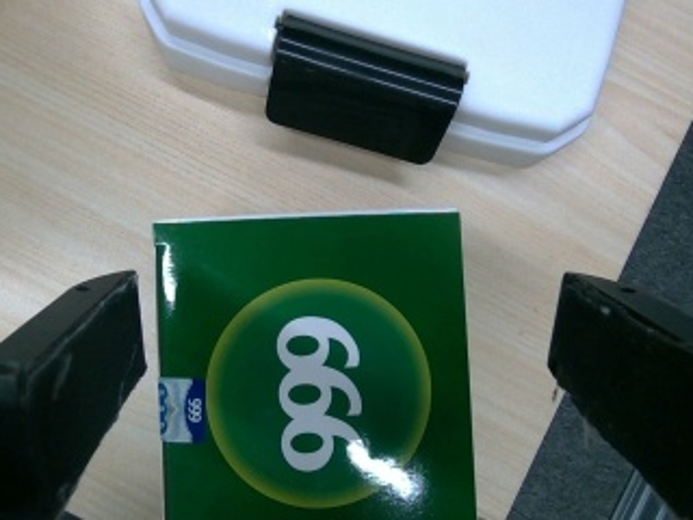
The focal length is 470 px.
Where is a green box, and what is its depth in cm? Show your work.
Position in the image: (317, 401)
Edges: (161, 374), (467, 363)
Apparent span = √((467 − 161)² + (374 − 363)²) = 306 px
Physical span ≈ 7.4 cm
Depth = focal length × physical span / apparent span = 470 × 7.4 / 306 = 11.4 cm
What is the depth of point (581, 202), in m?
0.198
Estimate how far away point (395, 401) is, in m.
0.114
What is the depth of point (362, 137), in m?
0.179
